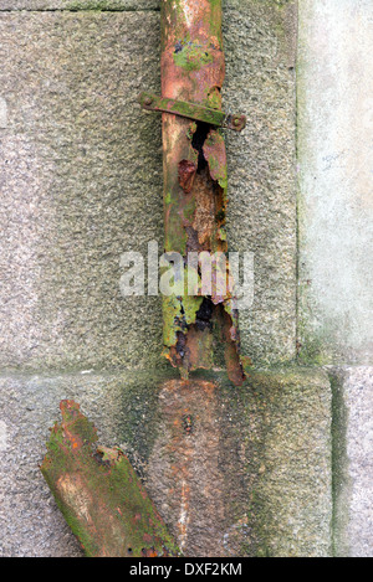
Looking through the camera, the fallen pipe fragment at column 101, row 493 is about 120.4 cm away.
